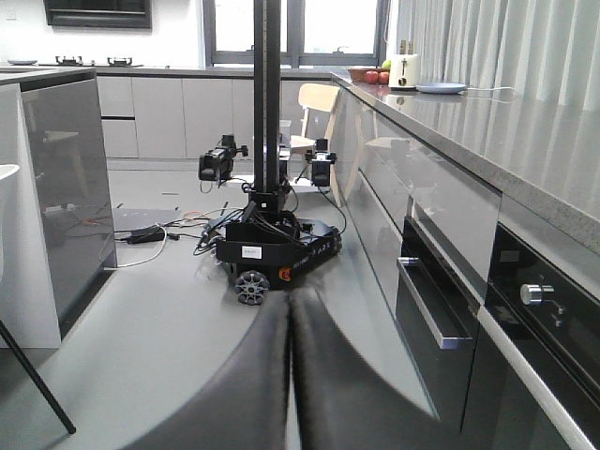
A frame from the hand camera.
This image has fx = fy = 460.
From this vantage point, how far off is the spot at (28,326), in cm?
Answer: roughly 162.9 centimetres
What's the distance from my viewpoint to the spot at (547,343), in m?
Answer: roughly 0.695 metres
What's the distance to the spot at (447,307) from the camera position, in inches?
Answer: roughly 44.4 inches
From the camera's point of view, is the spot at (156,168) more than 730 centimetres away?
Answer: nope
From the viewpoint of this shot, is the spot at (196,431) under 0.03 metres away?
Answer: nope
